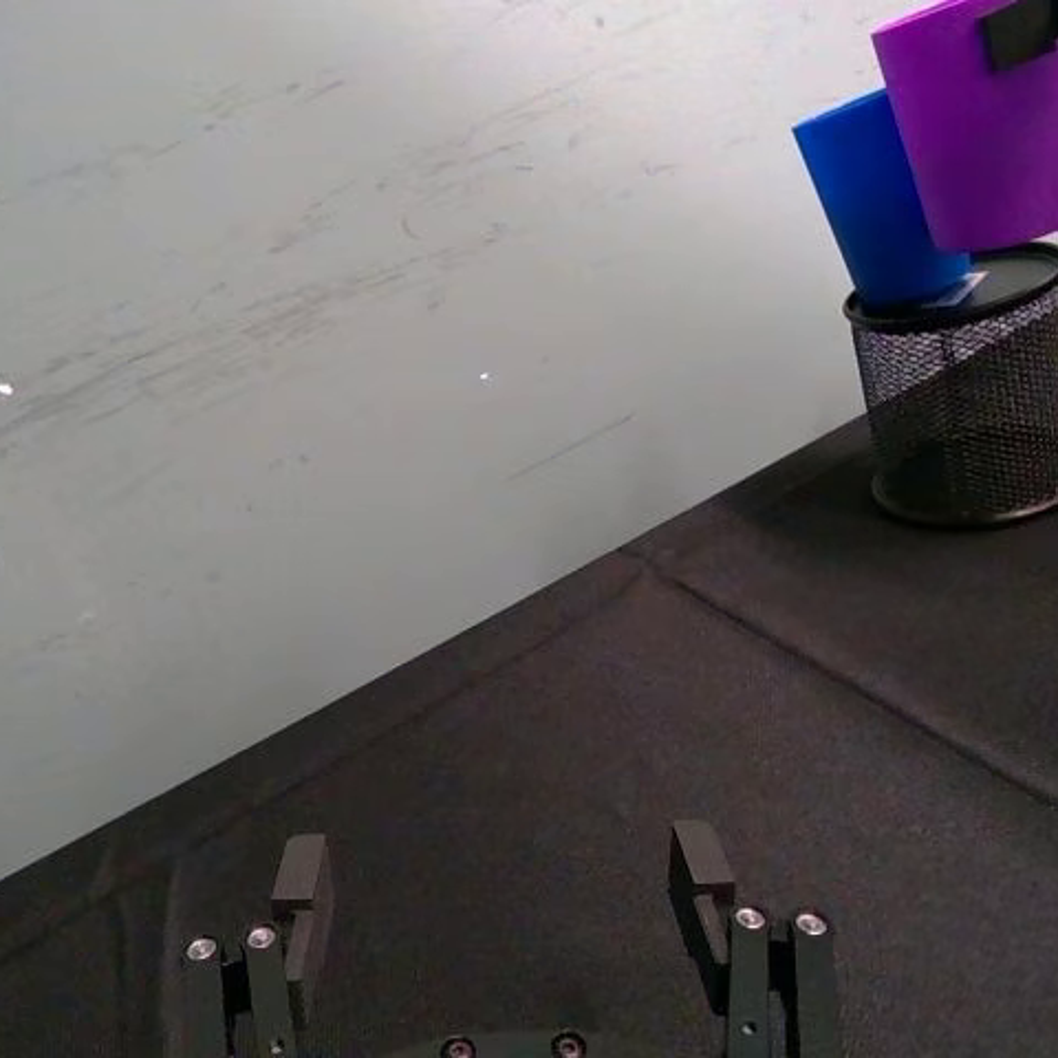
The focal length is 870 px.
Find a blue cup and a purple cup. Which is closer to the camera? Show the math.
Blue cup: pixel (851, 148), depth ≈ 33.7 cm
Purple cup: pixel (995, 142), depth ≈ 28.9 cm
Compare the depths: 28.9 < 33.7
Closer: purple cup
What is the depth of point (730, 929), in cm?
14.4
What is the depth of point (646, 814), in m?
0.303
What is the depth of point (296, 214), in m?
0.618
